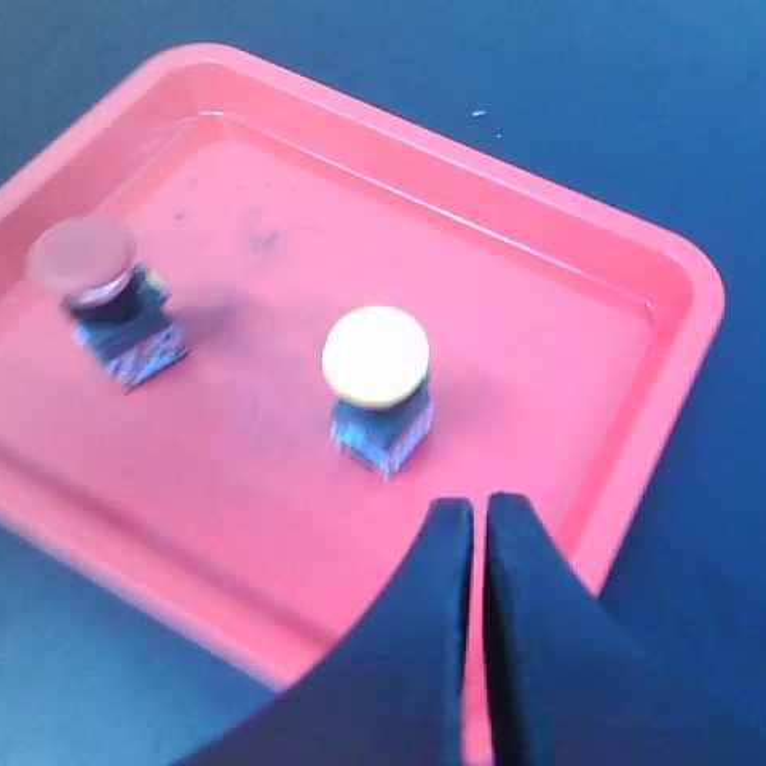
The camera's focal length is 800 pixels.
will need to grip the yellow button at (377, 347), how wide is it
Somewhere near 3.8 centimeters.
How far does the camera sit from the yellow button at (377, 347)?
Maybe 29.3 centimeters.
